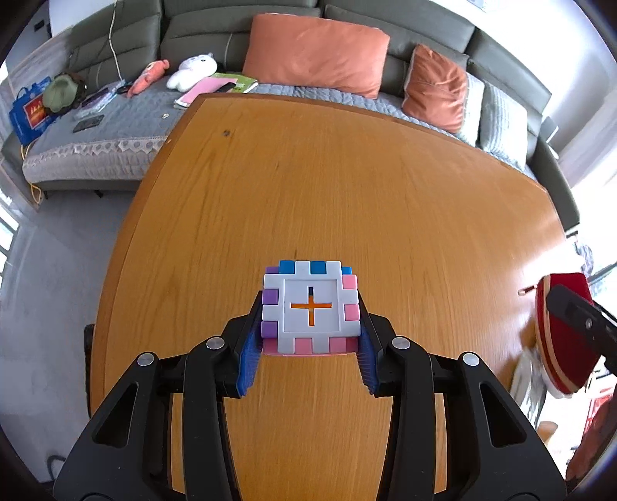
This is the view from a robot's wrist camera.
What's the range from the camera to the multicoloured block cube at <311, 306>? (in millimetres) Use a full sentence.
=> In camera coordinates, the multicoloured block cube at <311, 306> has a depth of 89mm.
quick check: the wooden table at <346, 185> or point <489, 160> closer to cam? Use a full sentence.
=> Depth-wise, of the wooden table at <346, 185> and point <489, 160>, the nearer is the wooden table at <346, 185>.
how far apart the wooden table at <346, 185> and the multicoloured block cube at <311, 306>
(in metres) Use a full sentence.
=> distance from the wooden table at <346, 185> to the multicoloured block cube at <311, 306> is roughly 0.163m
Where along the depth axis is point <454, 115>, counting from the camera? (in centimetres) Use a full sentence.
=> The camera is separated from point <454, 115> by 74.3cm.
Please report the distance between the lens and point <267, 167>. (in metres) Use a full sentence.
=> In camera coordinates, point <267, 167> has a depth of 0.221m.
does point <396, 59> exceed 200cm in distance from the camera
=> no
